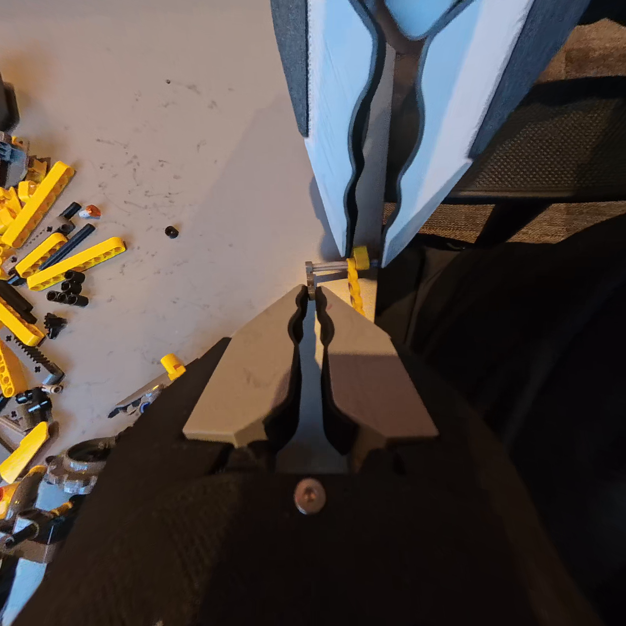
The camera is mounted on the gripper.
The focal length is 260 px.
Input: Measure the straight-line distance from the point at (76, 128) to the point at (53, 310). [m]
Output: 0.144 m.
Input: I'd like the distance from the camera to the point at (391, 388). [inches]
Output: 3.0 in.
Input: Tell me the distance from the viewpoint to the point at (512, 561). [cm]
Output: 4.2 cm.
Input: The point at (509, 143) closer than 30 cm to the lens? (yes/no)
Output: Yes.
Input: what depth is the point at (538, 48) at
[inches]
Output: 3.0 in.
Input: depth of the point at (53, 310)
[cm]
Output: 18.3 cm.
